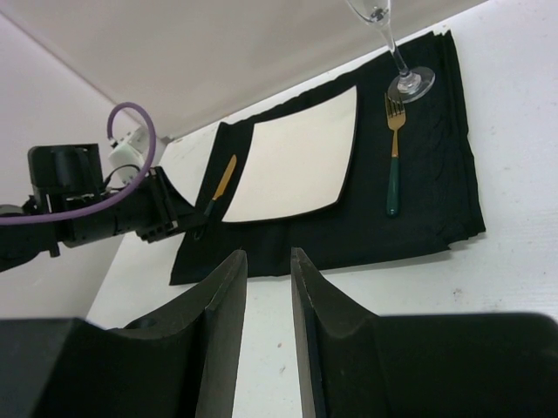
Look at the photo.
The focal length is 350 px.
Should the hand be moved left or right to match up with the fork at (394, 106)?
right
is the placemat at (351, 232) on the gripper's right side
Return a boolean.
true
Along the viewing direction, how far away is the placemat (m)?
0.398 metres
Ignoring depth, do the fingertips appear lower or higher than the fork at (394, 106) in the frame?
lower
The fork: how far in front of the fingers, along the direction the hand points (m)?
0.326 metres
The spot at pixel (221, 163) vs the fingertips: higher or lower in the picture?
higher
